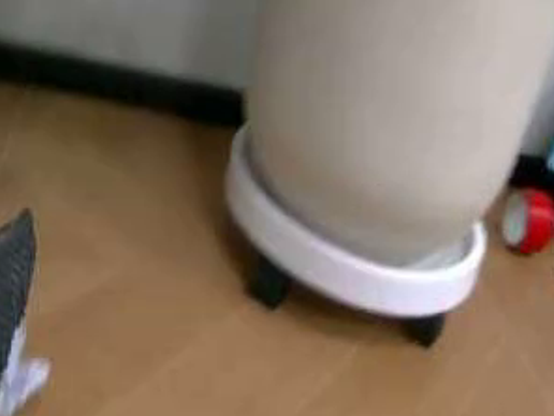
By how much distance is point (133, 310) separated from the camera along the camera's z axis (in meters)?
0.780

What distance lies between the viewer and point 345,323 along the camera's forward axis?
88.7 centimetres

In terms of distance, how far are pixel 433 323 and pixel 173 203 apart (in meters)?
0.425

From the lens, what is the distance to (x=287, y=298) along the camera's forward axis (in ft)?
2.928

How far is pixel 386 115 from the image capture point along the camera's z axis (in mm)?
720

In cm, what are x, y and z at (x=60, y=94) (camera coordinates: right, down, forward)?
(-42.1, -16.5, 115.7)

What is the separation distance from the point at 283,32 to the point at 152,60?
1.649 feet

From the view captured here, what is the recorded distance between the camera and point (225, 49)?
122.3 cm

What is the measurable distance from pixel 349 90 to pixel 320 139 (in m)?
0.061

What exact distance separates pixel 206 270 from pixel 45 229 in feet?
0.766

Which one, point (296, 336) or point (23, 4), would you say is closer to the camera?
point (296, 336)

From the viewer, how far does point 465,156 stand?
750 millimetres

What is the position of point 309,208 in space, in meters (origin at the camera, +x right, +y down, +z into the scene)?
(0.041, 0.001, 0.813)

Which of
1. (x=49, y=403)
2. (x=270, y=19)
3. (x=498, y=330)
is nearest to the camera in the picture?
(x=49, y=403)

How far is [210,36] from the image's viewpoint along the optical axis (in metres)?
1.211

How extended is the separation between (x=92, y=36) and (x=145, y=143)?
208mm

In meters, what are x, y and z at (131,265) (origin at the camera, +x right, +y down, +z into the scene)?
(-0.205, 0.060, 0.844)

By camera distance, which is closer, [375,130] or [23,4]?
[375,130]

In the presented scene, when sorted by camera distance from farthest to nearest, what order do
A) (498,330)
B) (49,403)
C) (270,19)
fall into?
(498,330)
(270,19)
(49,403)

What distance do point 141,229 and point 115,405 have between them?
0.288 m

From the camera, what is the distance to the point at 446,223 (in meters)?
0.793

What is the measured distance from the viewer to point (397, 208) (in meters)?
0.767
